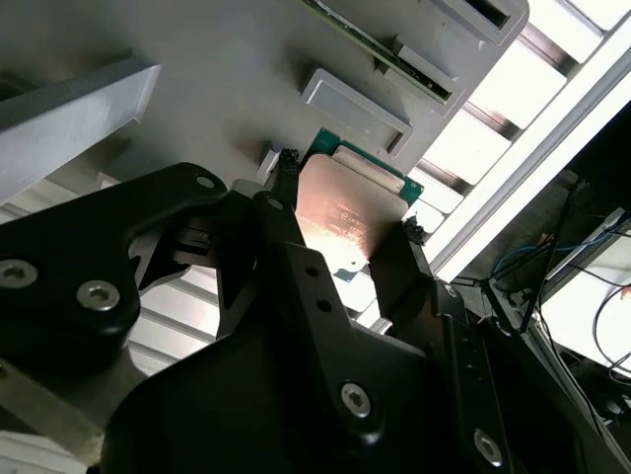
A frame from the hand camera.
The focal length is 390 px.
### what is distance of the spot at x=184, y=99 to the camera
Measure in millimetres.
203 millimetres, roughly.

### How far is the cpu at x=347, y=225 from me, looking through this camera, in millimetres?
149 millimetres, roughly.

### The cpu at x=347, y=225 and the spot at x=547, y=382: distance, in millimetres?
I get 80 millimetres.

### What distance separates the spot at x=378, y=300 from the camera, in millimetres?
I'd estimate 143 millimetres.

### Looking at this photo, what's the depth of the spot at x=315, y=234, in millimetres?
150 millimetres, roughly.

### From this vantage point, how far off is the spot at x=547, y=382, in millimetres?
Estimated at 95 millimetres.

